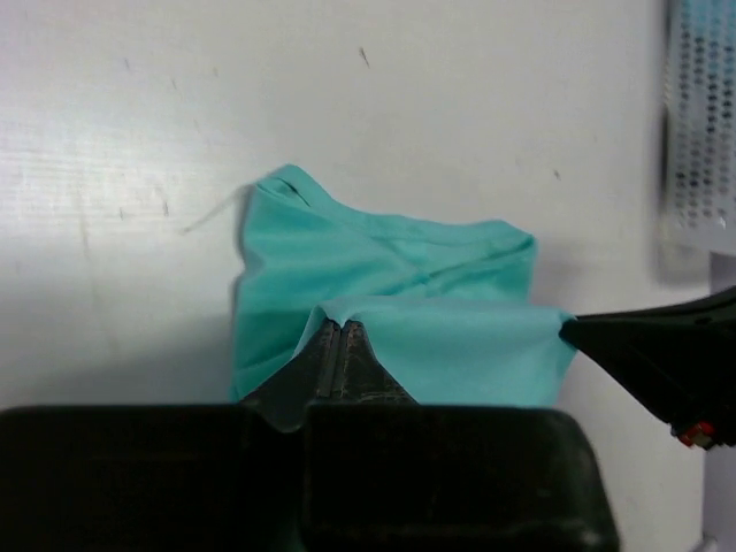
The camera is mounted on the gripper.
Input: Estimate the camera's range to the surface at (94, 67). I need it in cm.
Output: Approximately 17.8 centimetres.
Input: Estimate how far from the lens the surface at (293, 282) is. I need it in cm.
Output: Its depth is about 22.7 centimetres.
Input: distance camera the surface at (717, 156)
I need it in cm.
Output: Looks like 44.7 centimetres.
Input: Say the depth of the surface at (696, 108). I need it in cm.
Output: Approximately 46.4 centimetres.
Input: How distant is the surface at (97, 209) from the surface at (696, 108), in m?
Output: Around 0.558 metres, point to point.
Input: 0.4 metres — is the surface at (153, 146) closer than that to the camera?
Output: Yes.
